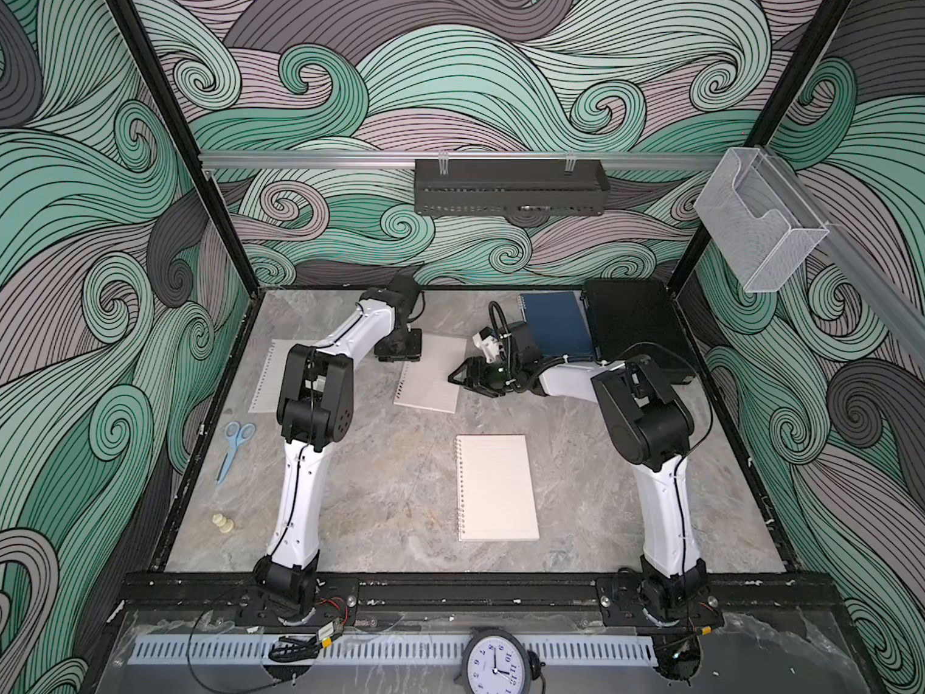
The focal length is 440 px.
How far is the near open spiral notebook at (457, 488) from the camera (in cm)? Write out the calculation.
Edges: (456, 435), (458, 541)
True size ≈ 20.2 cm
Apparent size = √((458 - 456)² + (541 - 435)²) = 106 px
Depth = focal length · true size / apparent size = 440 · 20.2 / 106 = 83.8 cm
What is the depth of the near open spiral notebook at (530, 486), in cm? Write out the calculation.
Edges: (523, 434), (538, 538)
True size ≈ 20.2 cm
Apparent size = √((538 - 523)² + (538 - 434)²) = 105 px
Depth = focal length · true size / apparent size = 440 · 20.2 / 105 = 84.6 cm
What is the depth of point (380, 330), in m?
0.733
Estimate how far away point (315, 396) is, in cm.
63.2
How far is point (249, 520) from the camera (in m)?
0.840
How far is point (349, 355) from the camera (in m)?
0.632
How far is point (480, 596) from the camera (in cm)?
76.3
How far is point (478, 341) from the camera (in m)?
0.988
